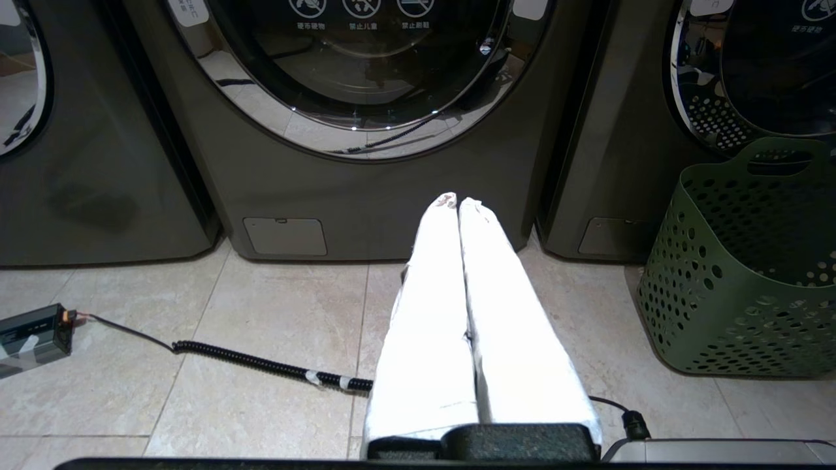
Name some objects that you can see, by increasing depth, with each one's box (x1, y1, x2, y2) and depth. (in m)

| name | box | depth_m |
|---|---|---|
| green plastic laundry basket | [639, 138, 836, 377] | 0.578 |
| gray washing machine | [538, 0, 836, 262] | 0.661 |
| gray washing machine | [123, 0, 591, 260] | 0.708 |
| gray washing machine | [0, 0, 220, 266] | 0.767 |

